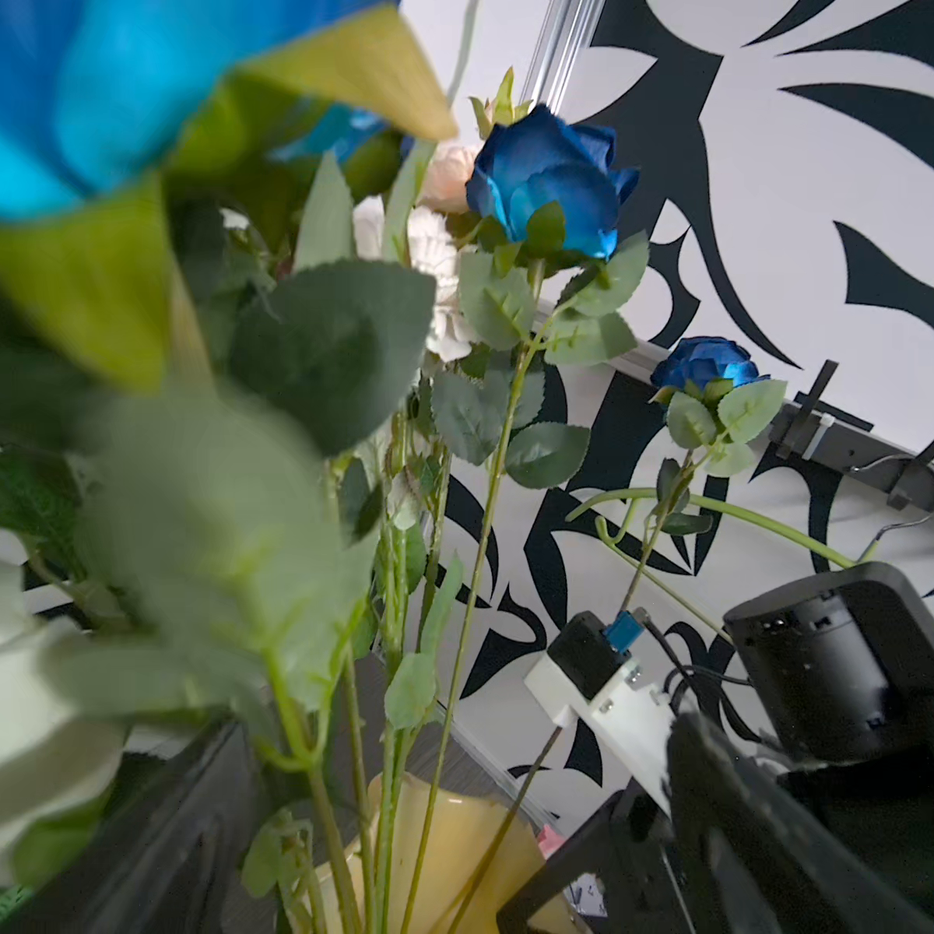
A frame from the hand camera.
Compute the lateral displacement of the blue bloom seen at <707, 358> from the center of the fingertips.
Right: 0.177 m.
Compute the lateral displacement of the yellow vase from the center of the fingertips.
Right: 0.011 m.
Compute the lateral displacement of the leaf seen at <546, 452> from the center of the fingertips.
Right: 0.045 m.
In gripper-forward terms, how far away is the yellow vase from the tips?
0.103 m.
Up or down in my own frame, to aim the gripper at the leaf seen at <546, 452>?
Down.
